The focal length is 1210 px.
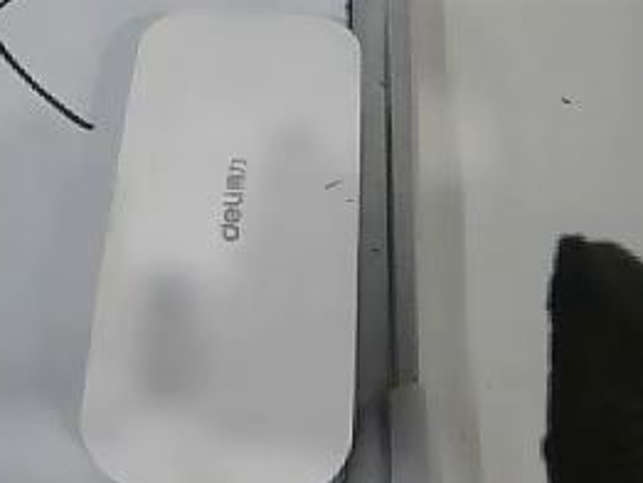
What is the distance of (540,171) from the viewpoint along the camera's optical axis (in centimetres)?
34.8

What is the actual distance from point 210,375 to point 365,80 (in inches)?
4.33

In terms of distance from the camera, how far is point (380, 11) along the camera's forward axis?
1.176ft

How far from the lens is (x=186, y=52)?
0.318 metres

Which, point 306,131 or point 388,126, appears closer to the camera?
point 306,131

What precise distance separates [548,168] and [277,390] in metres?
0.117

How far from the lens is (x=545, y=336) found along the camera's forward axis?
1.074ft

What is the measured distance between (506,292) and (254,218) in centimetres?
8.0

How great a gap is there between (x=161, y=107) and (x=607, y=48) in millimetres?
143

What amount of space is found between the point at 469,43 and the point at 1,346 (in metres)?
0.163

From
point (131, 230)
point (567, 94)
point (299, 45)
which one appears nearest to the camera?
point (131, 230)

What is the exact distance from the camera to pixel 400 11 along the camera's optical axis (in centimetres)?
36.0

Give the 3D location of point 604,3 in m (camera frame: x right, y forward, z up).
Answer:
(0.088, 0.374, 0.074)

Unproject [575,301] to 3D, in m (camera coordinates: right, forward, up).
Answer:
(0.023, 0.113, -0.005)

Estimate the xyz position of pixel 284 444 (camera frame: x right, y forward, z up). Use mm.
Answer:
(-8, 272, -44)

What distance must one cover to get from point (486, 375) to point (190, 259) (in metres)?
0.087

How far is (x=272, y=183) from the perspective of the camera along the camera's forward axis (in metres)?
0.295

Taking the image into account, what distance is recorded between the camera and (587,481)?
11.5 centimetres

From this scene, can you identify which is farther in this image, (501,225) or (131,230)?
(501,225)

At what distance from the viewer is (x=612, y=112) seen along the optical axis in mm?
357

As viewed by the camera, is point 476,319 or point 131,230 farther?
point 476,319

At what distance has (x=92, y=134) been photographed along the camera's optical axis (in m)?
0.338

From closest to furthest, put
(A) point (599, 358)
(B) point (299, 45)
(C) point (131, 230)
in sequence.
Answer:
(A) point (599, 358) → (C) point (131, 230) → (B) point (299, 45)
